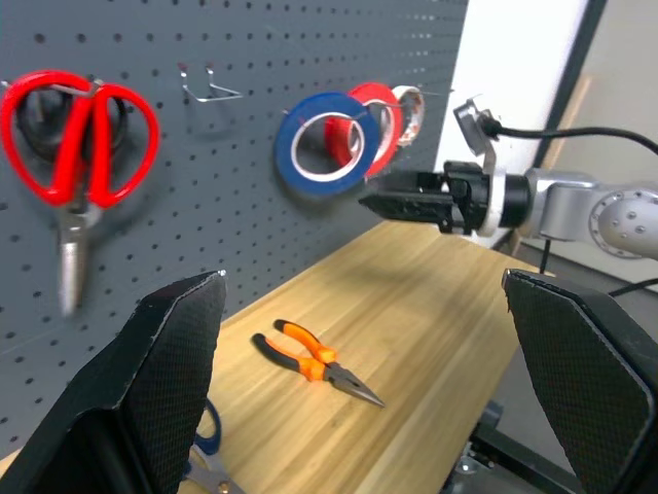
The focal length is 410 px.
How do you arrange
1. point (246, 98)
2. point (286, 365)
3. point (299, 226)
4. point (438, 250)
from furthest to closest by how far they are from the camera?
point (438, 250), point (299, 226), point (286, 365), point (246, 98)

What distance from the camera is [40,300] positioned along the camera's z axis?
0.294 metres

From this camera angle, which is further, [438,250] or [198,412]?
[438,250]

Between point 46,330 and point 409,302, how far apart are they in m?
0.402

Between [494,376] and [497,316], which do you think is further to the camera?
[497,316]

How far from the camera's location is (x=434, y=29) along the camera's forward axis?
582 mm

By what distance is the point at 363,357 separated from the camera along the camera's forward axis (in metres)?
0.452

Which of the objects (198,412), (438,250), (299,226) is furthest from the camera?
(438,250)

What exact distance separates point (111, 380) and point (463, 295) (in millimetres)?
553

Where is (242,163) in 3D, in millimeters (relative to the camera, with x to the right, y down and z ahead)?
(-83, -84, 397)

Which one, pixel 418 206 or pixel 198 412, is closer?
pixel 198 412

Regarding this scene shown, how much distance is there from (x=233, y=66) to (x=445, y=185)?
0.727ft

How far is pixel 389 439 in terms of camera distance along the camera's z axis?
37.1 cm

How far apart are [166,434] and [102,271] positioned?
29.7 cm

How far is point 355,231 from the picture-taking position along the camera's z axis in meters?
0.650

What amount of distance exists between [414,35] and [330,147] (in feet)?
0.724

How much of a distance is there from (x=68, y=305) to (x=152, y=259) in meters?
0.074

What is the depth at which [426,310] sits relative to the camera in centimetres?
53.1

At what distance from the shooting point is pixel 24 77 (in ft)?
0.737

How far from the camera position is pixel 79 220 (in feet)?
0.912

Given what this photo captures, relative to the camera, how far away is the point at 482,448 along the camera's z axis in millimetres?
900

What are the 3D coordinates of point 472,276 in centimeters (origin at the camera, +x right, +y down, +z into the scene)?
(22.0, 4.1, 60.7)

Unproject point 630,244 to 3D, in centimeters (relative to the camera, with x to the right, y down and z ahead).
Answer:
(24.0, -0.4, 31.4)
